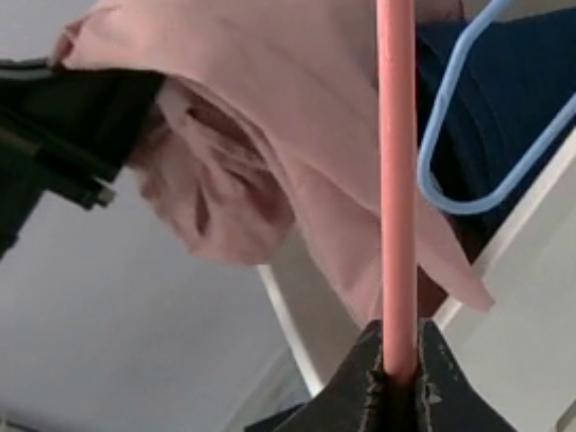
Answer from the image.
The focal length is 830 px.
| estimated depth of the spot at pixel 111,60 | 43cm |
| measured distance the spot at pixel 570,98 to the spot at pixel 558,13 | 7cm |
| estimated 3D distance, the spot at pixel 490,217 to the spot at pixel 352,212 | 8cm |
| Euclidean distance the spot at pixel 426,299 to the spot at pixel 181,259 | 41cm |
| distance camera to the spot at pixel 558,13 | 49cm |
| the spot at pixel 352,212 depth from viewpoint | 44cm |
